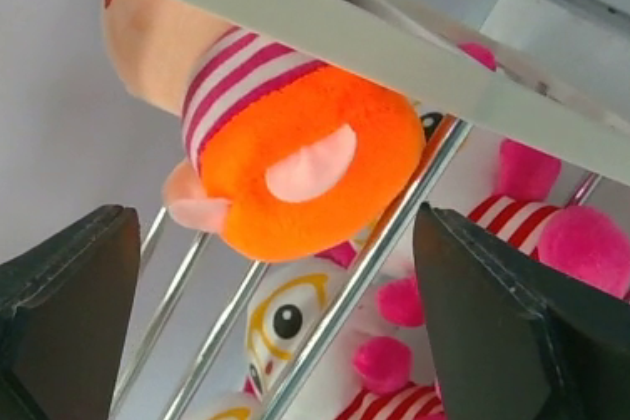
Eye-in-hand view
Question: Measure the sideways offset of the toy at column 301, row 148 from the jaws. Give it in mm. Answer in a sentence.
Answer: Centering the tool tip on the toy at column 301, row 148 calls for a sideways translation of 10mm to the right.

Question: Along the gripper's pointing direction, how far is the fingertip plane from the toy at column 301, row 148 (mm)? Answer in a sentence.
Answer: In the gripper's forward direction, the gap from the tips to the toy at column 301, row 148 measures 45mm.

